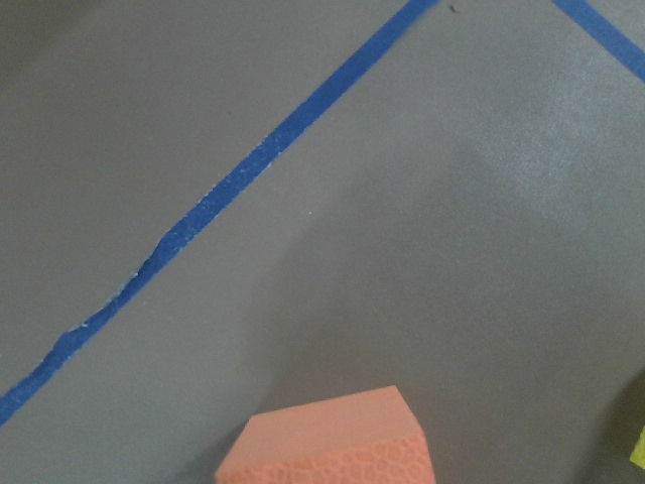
> Distance of the spot at pixel (111,246) from the lens, in centimetres? Just the number.
20.3
> Distance of the spot at pixel (36,238) from the lens, in centimetres? Just the number.
20.4
> Distance of the spot at pixel (389,194) from the lens, in centimetres? Just the number.
20.0
> Distance of the spot at pixel (578,459) from the lens, in centimetres? Just the number.
18.9
> Distance of the spot at pixel (622,455) from the lens, in centimetres? Just the number.
18.8
> Distance of the spot at pixel (606,357) from the lens, in centimetres? Just the number.
19.1
